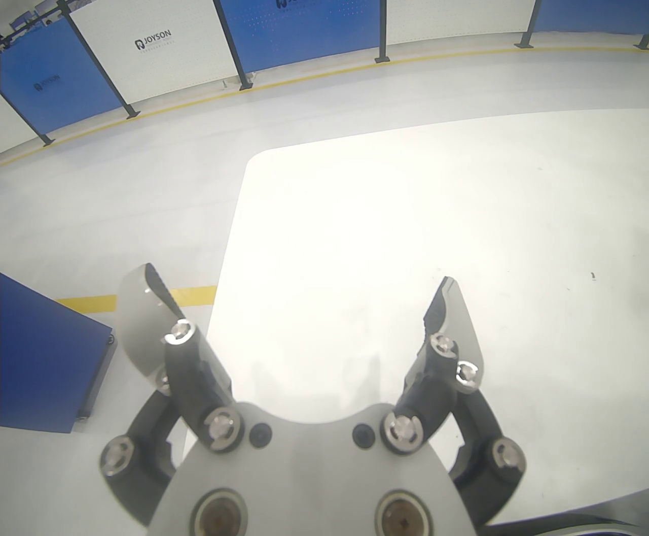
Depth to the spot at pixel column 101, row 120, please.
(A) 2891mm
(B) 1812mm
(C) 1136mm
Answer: (A) 2891mm
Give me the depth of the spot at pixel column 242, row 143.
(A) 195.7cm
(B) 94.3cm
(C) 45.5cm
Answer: (A) 195.7cm
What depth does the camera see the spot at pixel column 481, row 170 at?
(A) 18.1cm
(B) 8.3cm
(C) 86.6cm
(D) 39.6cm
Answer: (D) 39.6cm
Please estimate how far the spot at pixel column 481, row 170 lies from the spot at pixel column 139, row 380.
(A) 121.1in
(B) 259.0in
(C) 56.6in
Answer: (C) 56.6in
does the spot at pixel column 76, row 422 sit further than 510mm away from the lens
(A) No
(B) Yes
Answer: (B) Yes
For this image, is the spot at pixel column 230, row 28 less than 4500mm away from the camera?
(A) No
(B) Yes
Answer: (B) Yes
